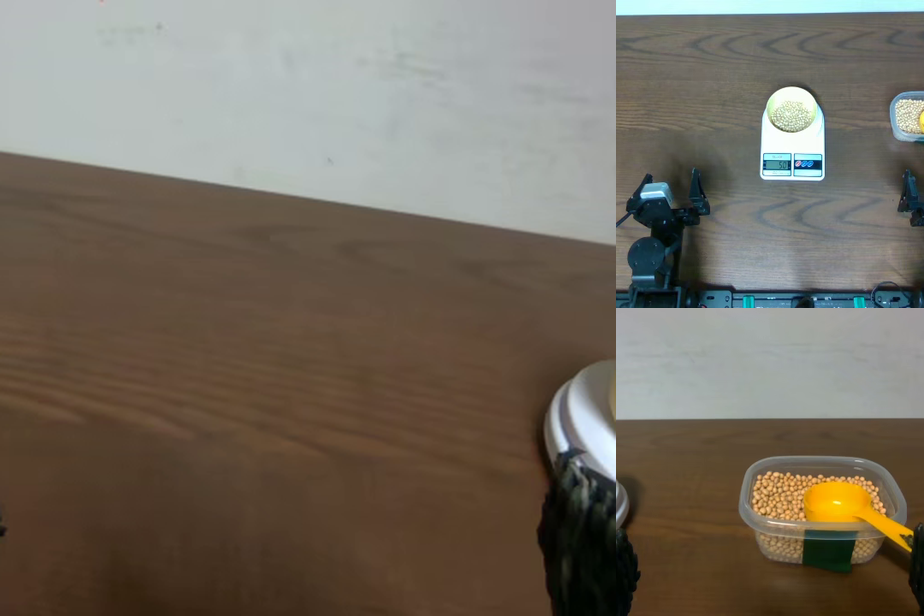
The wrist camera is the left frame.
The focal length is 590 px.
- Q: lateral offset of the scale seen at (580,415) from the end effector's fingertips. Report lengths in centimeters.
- 16.5 centimeters to the right
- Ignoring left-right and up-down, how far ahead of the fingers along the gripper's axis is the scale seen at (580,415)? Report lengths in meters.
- 0.184 meters
